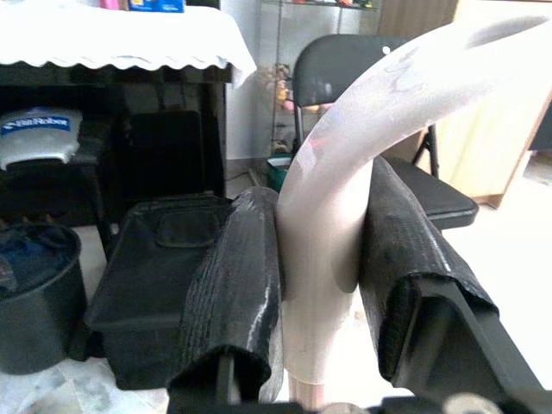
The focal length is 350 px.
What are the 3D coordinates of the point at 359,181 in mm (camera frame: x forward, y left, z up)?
(65, -16, 3)

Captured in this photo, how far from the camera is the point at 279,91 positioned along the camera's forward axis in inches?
54.77

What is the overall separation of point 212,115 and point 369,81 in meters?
1.08

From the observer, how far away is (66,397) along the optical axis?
814 millimetres

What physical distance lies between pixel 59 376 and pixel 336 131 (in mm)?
1067

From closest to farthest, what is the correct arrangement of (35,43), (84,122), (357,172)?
(357,172), (35,43), (84,122)

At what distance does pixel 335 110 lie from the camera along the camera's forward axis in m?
0.06

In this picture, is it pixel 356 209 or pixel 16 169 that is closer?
pixel 356 209

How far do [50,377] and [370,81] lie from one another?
42.66 inches

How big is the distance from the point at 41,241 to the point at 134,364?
0.39 meters

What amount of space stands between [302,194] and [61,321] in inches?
38.32

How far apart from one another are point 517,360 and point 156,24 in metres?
0.94

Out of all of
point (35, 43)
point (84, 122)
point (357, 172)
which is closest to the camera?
point (357, 172)

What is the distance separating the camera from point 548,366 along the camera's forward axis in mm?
959

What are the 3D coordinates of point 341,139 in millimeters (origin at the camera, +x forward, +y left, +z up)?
(61, -11, 11)

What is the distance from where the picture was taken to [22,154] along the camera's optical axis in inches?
30.99

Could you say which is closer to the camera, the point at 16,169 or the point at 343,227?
the point at 343,227

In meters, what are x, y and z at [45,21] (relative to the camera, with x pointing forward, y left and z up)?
(0.759, 0.509, 0.392)

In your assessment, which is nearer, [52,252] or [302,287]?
[302,287]

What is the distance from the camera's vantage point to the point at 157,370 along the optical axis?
81.2 centimetres

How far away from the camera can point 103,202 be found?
37.81 inches

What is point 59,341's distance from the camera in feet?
2.77

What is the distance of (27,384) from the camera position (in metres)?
0.83
